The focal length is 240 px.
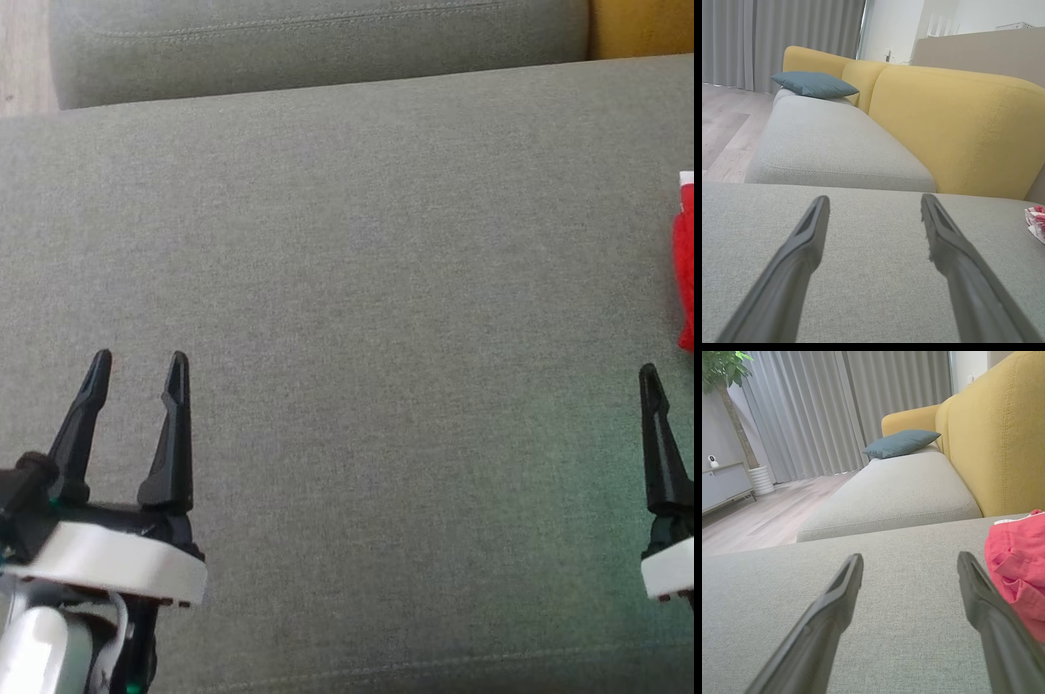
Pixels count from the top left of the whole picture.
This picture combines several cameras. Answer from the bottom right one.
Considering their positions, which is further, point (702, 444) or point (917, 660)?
point (702, 444)

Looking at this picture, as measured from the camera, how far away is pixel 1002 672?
2.25 inches

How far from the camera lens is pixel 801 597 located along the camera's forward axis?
0.313 metres

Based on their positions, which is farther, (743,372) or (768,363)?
(768,363)

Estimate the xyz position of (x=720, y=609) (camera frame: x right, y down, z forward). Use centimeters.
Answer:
(-20.9, 12.0, 34.0)

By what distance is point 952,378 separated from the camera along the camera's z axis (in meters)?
3.052

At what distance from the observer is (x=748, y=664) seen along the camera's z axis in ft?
0.777

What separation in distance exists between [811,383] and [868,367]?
33.33 inches

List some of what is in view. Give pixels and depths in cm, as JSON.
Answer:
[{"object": "potted plant", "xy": [723, 379], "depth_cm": 311.5}]

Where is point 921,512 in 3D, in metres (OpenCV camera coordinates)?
(0.132, -0.028, 0.640)

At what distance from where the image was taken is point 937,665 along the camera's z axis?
0.180 m

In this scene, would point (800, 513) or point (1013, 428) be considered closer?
point (1013, 428)

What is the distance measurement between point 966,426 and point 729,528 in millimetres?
2212

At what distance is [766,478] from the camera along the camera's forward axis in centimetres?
350.7

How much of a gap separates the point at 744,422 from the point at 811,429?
2.972 feet

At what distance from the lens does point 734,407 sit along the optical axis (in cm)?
340.8

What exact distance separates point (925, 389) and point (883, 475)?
2.932m

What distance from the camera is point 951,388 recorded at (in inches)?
126.39
